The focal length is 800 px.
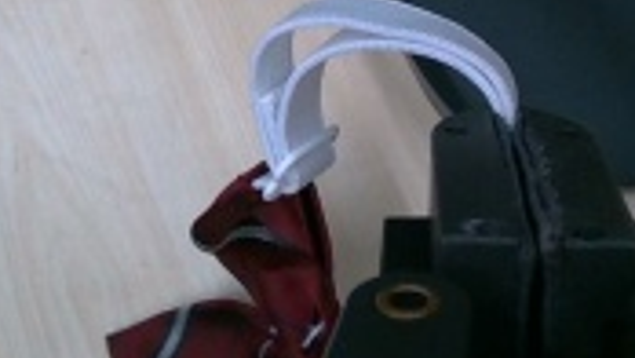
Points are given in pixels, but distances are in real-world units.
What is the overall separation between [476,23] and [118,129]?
0.451 feet

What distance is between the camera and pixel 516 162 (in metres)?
0.092

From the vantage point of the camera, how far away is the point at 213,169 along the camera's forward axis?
0.297m

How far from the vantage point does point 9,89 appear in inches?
12.28

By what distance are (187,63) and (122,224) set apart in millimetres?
63

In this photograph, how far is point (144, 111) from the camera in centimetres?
30.3

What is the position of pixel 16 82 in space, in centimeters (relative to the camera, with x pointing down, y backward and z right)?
(-3.7, -31.2, -11.1)

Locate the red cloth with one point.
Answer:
[249, 308]

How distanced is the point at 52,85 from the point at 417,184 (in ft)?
0.463

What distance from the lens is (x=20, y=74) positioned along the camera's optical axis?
0.312m

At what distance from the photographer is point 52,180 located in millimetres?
305

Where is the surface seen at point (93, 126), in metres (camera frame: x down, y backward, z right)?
(-0.020, -0.305, -0.081)

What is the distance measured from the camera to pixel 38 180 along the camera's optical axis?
306 mm

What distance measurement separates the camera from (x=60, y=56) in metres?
0.311

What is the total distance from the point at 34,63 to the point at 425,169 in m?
0.152

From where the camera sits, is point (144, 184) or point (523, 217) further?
point (144, 184)

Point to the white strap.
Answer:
(385,34)
